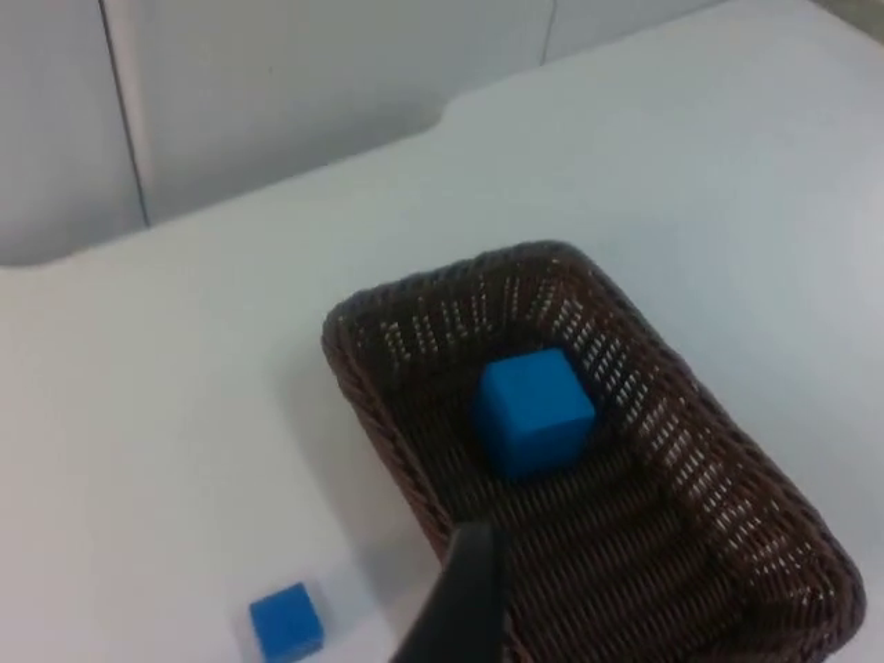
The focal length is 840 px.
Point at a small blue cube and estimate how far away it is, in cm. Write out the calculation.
Position in the image: (532, 408)
Opposite edges: (514, 357), (552, 468)
Apparent size = sqrt((552 - 514)^2 + (468 - 357)^2) = 117 px
Physical size: about 7.0 cm
Distance = focal length * physical size / apparent size = 840 * 7.0 / 117 = 50.3 cm
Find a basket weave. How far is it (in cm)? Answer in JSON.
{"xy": [670, 549], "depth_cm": 48.7}
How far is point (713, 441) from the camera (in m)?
0.481
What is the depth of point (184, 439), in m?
0.512
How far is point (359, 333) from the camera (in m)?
0.501
